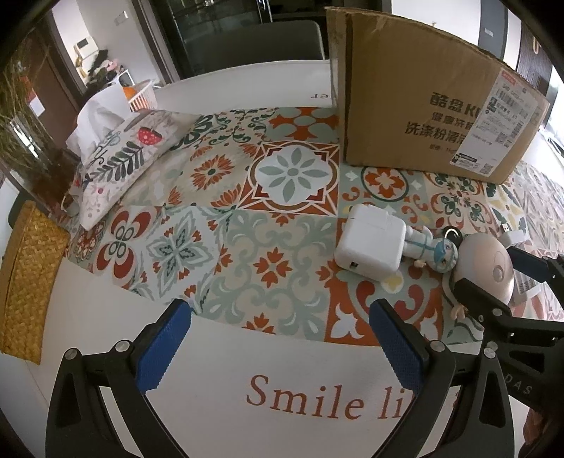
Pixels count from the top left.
[INFO] measured depth of point <381, 210>: 0.14 m.
[INFO] distance between point <381, 210> and point <169, 182>: 0.23 m.
[INFO] point <169, 182> depth: 0.24 m.
[INFO] range to point <145, 307>: 0.16 m.
[INFO] point <374, 151> z distance from camera: 0.18 m.
